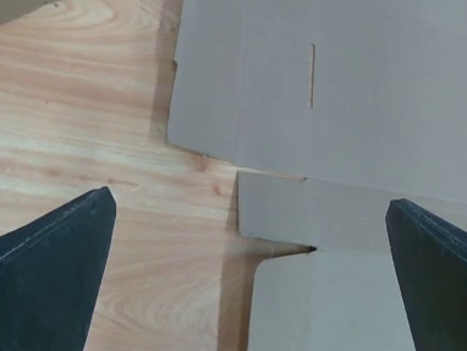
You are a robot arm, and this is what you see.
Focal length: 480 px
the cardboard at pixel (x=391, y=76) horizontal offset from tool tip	0.13 metres to the right
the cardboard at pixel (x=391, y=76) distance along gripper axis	0.26 metres
